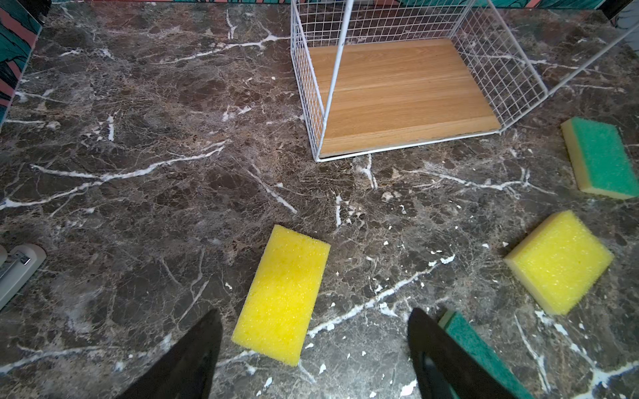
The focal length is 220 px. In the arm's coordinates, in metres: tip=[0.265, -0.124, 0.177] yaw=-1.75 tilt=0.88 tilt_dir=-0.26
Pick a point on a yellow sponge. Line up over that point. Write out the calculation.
Yellow sponge: at (271, 327)
Going straight down, the gripper lands at: (296, 307)
Error right in the image: about -0.024 m
Error up in the image: about -0.015 m
Image right, in the arm's axes = (cos(yaw), sin(yaw)) = (cos(-1.75), sin(-1.75)) = (-0.178, -0.984)
Image up, in the arm's axes = (-sin(yaw), cos(yaw)) = (0.984, -0.178)
Move = error right * image right + error up * image up = -0.024 * (-0.178, -0.984) + (-0.015) * (0.984, -0.178) = (-0.010, 0.026) m
Goal = tip + move = (0.265, -0.124) + (-0.010, 0.026) = (0.255, -0.098) m
Length of the move = sqrt((-0.010)^2 + 0.026^2) = 0.028 m
Already lined up (within 0.02 m)? 0.028 >= 0.02, so no
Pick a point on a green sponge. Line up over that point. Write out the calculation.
Green sponge: at (453, 323)
Going straight down, the gripper lands at: (296, 307)
Error right in the image: about 0.166 m
Error up in the image: about -0.015 m
Image right, in the arm's axes = (cos(yaw), sin(yaw)) = (cos(-1.75), sin(-1.75)) = (-0.178, -0.984)
Image up, in the arm's axes = (-sin(yaw), cos(yaw)) = (0.984, -0.178)
Move = error right * image right + error up * image up = 0.166 * (-0.178, -0.984) + (-0.015) * (0.984, -0.178) = (-0.044, -0.161) m
Goal = tip + move = (0.265, -0.124) + (-0.044, -0.161) = (0.221, -0.285) m
Length of the move = sqrt((-0.044)^2 + (-0.161)^2) = 0.167 m
Already lined up (within 0.02 m)? 0.167 >= 0.02, so no
